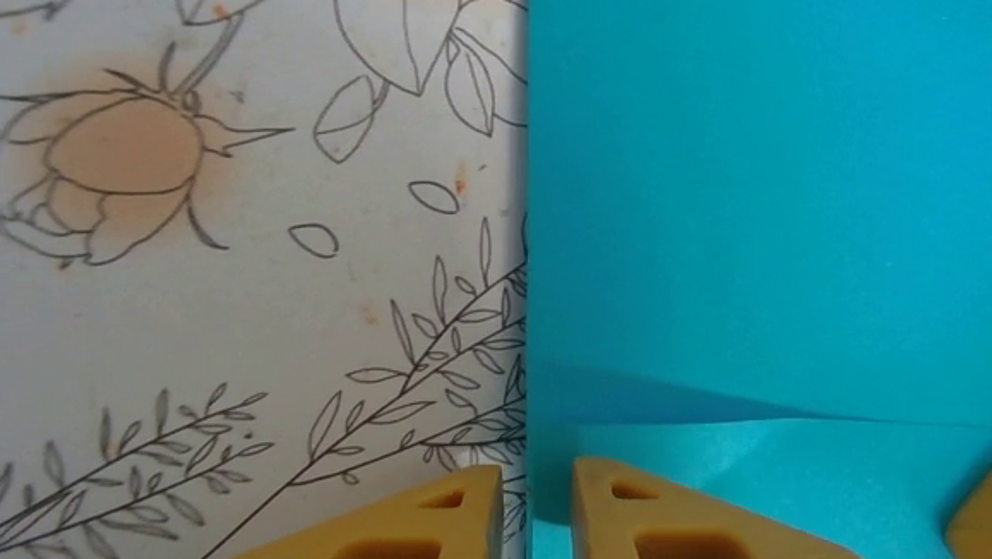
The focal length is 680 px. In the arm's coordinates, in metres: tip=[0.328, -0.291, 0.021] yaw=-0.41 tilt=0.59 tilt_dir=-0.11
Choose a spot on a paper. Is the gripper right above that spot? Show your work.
Paper: pixel (254, 275)
Where the gripper would land: (500, 457)
Offset right in the picture ≈ -0.031 m
Offset up in the picture ≈ 0.036 m
Picture right, in the arm's axes = (cos(yaw), sin(yaw)) = (cos(-0.41), sin(-0.41)) = (0.917, -0.399)
Picture up, in the arm's axes = (-sin(yaw), cos(yaw)) = (0.399, 0.917)
Move = offset right × picture right + offset up × picture up = -0.031 × (0.917, -0.399) + 0.036 × (0.399, 0.917) = (-0.014, 0.045) m
Target = tip + move = (0.328, -0.291) + (-0.014, 0.045) = (0.314, -0.246) m
Length of the move = √((-0.014)² + 0.045²) = 0.047 m
Lined up (within 0.02 m)? 0.047 ≥ 0.02, so no
